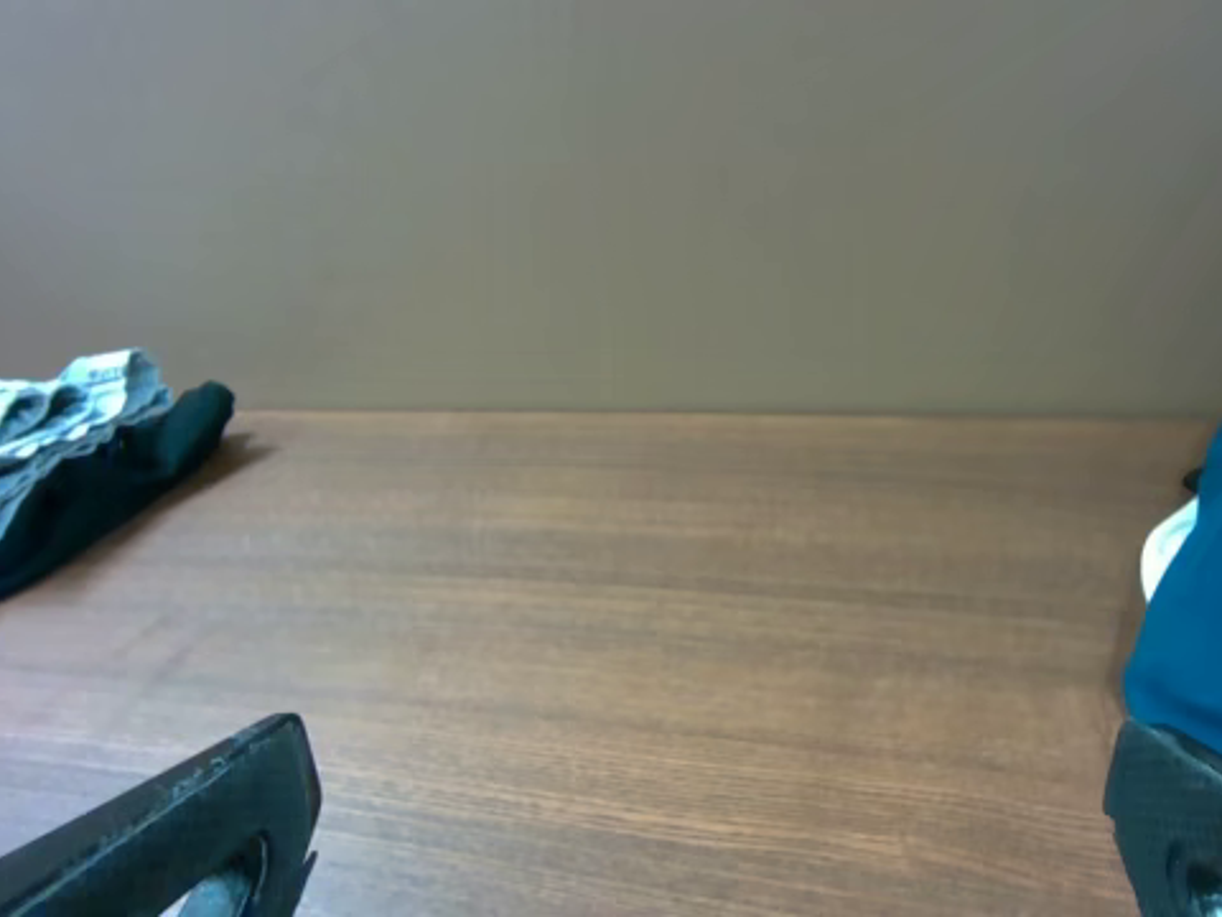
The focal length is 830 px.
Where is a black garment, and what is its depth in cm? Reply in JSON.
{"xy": [108, 482], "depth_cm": 55.0}
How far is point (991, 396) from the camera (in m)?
0.607
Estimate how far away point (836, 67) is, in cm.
51.9
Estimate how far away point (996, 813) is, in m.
0.301
